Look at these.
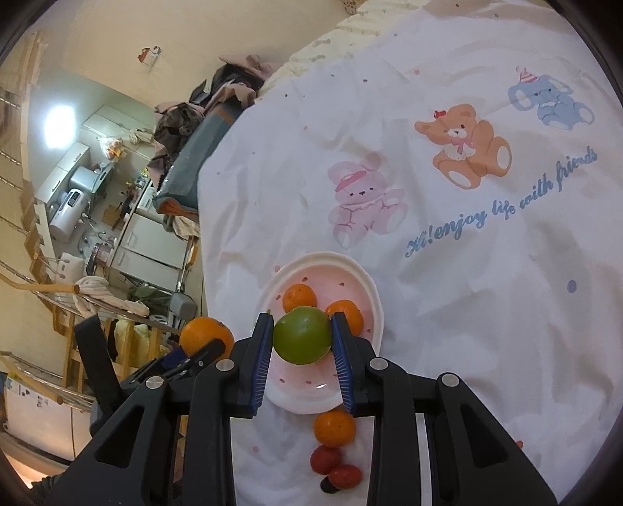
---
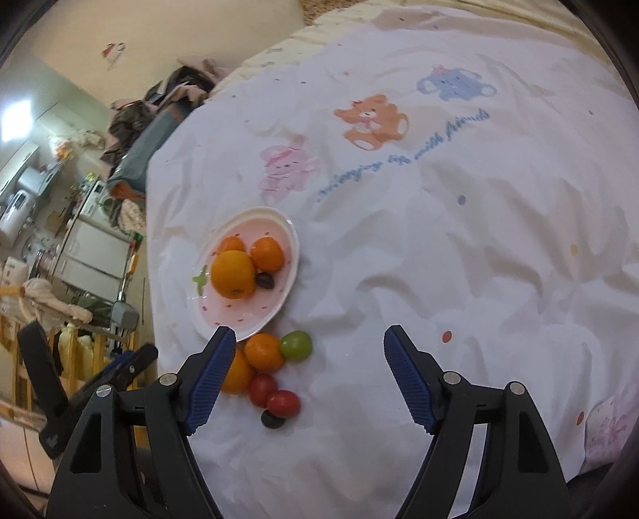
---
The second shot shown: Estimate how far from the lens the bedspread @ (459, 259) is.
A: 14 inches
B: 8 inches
B
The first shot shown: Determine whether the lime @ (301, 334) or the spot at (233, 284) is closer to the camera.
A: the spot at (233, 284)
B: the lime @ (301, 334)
B
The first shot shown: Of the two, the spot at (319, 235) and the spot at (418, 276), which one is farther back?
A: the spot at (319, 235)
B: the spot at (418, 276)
A
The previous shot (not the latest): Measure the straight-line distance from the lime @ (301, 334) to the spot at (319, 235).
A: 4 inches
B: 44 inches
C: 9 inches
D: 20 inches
C
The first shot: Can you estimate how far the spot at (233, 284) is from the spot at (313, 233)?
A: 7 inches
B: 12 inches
A
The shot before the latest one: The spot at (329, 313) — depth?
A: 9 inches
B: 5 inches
A
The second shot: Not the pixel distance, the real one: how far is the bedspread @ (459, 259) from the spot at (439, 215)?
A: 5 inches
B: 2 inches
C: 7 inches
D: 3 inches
B
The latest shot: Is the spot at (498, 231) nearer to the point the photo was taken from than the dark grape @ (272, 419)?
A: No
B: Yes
B
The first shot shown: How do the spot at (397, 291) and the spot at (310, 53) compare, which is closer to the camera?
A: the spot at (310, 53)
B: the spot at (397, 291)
B
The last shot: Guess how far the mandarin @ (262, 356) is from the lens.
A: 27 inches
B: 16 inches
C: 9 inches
C
